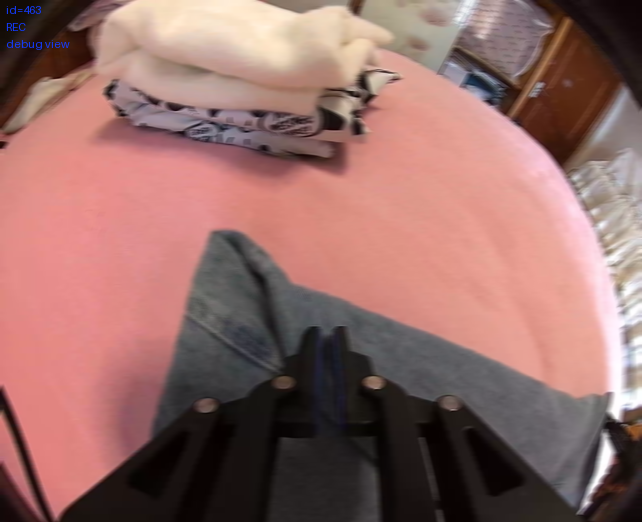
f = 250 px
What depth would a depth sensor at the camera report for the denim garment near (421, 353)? 13.3 centimetres
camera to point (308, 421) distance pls 6.7 centimetres
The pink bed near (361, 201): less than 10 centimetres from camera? No
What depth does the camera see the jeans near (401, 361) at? 12.7 centimetres
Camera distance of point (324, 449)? 10.5 centimetres
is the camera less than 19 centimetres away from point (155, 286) Yes
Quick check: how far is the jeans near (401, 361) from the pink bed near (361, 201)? 12.8 centimetres
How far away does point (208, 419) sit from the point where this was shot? 6.1 centimetres
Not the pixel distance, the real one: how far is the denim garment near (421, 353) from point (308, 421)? 9.3 centimetres
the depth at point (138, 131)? 19.1 centimetres
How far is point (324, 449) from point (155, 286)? 13.3 centimetres
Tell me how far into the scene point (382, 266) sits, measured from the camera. 16.5 centimetres
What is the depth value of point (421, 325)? 14.8 centimetres
